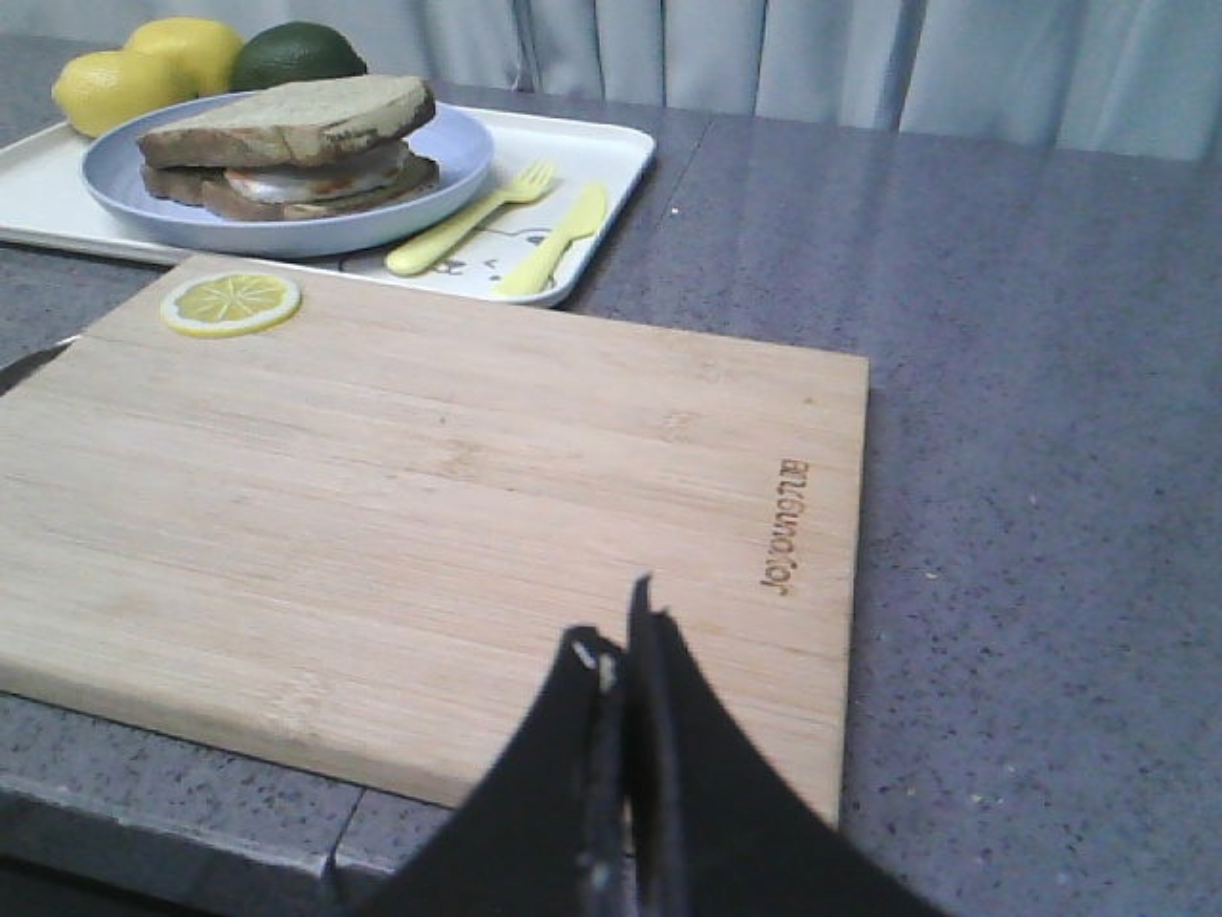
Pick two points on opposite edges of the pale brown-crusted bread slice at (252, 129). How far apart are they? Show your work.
Real size ≈ 16.5 cm
Endpoints: (138, 142), (434, 110)
Apparent size = √((434 − 138)² + (142 − 110)²) = 298 px
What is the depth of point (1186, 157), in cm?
67.1
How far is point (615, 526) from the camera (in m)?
0.315
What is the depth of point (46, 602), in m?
0.283
